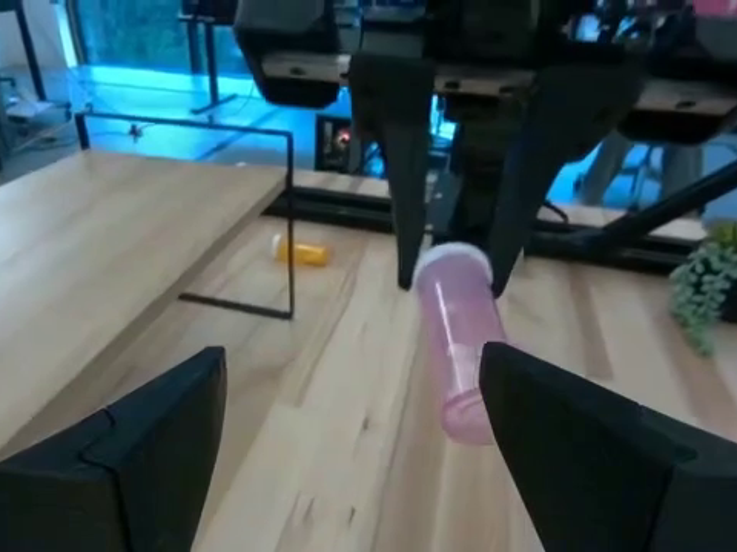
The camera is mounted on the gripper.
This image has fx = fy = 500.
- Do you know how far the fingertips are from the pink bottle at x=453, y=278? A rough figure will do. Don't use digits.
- seven centimetres
